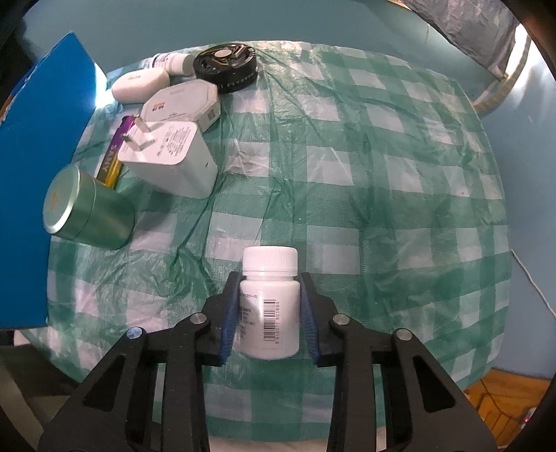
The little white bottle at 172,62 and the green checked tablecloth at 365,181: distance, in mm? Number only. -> 212
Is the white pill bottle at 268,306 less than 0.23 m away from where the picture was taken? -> Yes.
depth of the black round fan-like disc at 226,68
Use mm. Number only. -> 140
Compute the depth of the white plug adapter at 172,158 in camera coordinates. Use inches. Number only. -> 3.7
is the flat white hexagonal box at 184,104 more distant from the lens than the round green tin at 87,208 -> Yes.
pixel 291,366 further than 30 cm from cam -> No.
